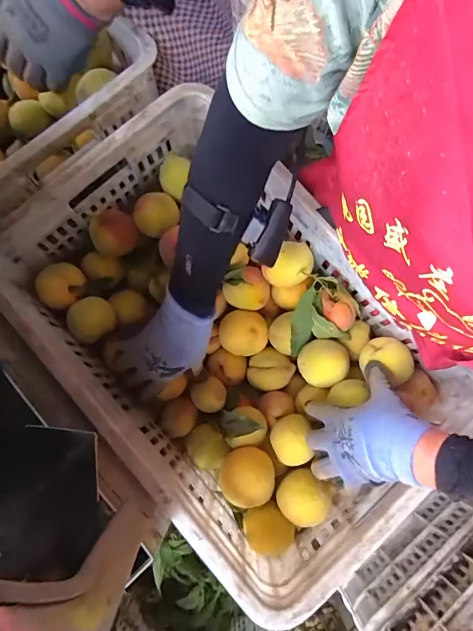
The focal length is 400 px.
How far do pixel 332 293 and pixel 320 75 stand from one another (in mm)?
300

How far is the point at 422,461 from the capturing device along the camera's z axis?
0.375m

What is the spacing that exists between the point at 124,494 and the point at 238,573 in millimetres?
149

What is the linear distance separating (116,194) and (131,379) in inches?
9.98

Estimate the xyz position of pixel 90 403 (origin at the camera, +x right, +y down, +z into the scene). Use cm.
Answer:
(-16.0, 9.7, 43.6)

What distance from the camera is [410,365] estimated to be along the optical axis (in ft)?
1.616

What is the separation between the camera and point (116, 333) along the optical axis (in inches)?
21.81

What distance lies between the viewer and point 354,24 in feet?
0.766

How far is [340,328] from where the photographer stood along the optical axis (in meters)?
0.509

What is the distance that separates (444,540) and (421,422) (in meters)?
0.469

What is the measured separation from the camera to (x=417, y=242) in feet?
0.806

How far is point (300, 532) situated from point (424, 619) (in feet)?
0.958

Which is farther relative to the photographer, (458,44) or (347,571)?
(347,571)

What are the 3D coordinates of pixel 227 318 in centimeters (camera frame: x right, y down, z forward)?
(-1.3, 0.5, 56.8)

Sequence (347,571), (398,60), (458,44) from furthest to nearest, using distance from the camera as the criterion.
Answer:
(347,571) > (398,60) > (458,44)

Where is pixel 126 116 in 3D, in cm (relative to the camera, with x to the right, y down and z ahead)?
(-15.2, -27.6, 55.1)

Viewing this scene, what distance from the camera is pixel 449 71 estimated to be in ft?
0.600

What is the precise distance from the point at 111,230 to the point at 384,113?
1.314ft

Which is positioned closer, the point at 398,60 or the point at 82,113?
the point at 398,60

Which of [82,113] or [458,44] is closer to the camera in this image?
[458,44]

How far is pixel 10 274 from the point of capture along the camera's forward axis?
0.500 meters

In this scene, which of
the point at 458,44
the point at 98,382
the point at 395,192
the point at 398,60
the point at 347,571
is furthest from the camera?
the point at 98,382

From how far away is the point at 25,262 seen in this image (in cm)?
50.9
